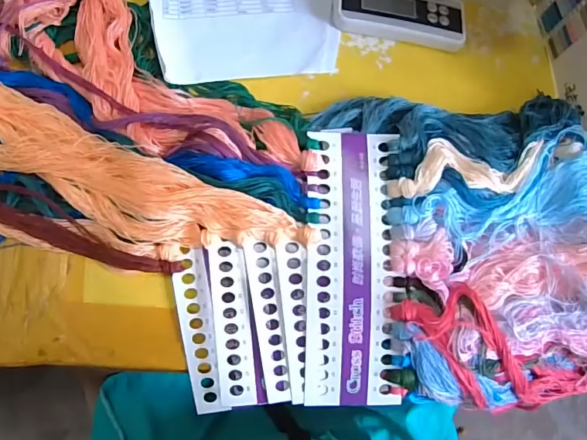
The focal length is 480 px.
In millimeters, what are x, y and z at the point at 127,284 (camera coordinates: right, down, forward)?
(-149, 58, 408)

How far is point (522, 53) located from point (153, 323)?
53.1 cm

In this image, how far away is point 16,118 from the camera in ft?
1.36

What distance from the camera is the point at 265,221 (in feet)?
1.32

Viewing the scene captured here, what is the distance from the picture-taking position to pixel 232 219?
406 mm

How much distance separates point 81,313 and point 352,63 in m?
0.37

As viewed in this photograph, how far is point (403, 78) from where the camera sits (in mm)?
497

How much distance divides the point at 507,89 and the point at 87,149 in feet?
1.51

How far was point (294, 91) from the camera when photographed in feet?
1.57

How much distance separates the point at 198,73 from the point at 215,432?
16.09 inches

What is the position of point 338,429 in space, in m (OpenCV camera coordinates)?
(0.055, 0.238, 0.507)

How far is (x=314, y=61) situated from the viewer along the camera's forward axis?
19.18 inches

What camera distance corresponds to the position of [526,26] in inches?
21.50

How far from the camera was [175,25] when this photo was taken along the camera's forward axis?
1.503 feet

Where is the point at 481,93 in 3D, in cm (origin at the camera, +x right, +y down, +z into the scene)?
(21.5, -14.4, 50.0)

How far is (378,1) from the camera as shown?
0.49 meters

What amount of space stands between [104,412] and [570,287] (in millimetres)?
535
